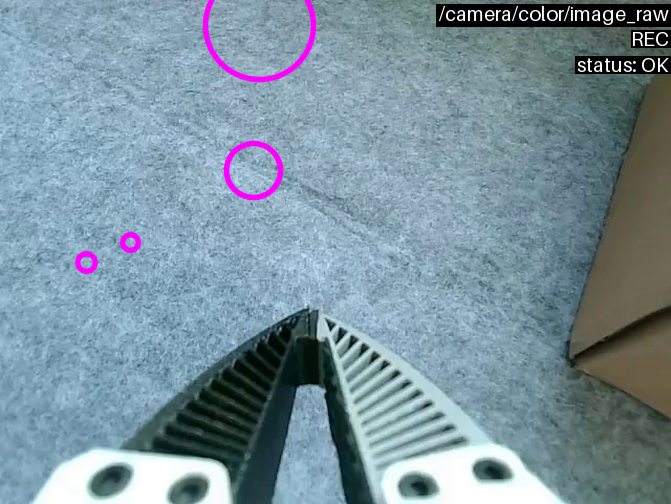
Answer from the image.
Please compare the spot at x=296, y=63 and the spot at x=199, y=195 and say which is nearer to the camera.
The spot at x=199, y=195 is nearer.
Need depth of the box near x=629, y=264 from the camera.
Somewhere near 15.8 cm.
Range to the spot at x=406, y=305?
It's roughly 17.4 cm from the lens.
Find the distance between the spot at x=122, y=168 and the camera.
It's about 19.1 cm away.
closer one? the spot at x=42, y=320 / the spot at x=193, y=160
That would be the spot at x=42, y=320.
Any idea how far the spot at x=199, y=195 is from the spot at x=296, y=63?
8.7 cm
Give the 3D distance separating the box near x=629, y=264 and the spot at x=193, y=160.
Roughly 16.7 cm.
